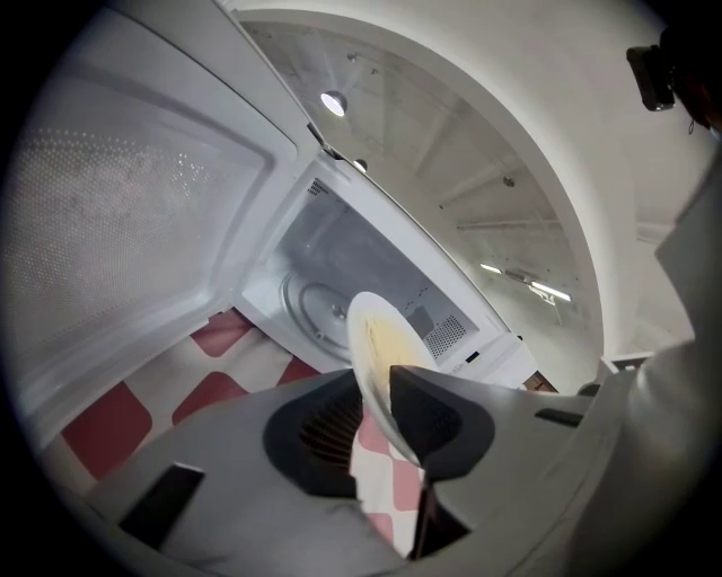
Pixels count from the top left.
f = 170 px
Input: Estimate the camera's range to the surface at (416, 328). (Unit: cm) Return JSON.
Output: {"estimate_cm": 33.8}
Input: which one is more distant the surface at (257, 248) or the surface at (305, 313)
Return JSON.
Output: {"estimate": "surface at (305, 313)"}
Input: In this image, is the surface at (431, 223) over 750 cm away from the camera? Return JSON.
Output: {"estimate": false}
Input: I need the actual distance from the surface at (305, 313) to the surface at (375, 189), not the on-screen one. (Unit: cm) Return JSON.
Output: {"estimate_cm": 21.1}
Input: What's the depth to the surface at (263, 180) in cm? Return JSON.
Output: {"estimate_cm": 10.9}
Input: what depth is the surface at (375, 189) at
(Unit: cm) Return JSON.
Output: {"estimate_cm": 15.6}
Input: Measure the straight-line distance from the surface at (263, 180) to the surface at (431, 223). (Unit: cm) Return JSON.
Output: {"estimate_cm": 453.0}
